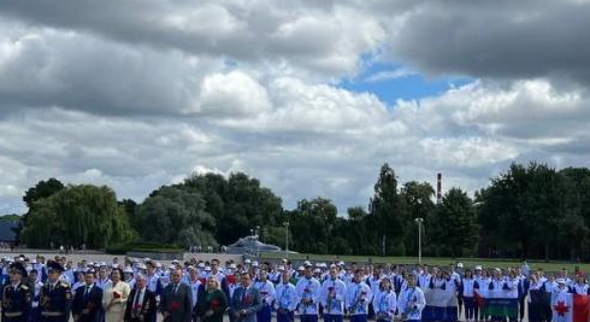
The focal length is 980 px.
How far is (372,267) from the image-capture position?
33.0 m

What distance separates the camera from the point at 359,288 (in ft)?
78.6

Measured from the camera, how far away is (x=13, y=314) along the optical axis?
58.2 ft

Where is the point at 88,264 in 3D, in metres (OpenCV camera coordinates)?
(-5.23, 2.64, 25.04)

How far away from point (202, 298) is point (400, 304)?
17.4ft

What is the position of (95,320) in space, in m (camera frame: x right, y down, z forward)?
(-4.05, 3.24, 20.00)

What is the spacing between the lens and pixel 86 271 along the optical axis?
20.8 m

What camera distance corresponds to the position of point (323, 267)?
97.8ft

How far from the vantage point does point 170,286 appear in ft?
64.9

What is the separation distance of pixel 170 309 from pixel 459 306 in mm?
17212

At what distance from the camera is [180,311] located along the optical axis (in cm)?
1936

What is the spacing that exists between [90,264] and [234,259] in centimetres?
3937

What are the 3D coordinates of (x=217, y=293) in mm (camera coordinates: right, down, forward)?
(-1485, 2537, 18747)

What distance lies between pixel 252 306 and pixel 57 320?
3.55 metres

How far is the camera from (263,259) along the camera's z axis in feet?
207

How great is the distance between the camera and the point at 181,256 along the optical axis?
73.8m
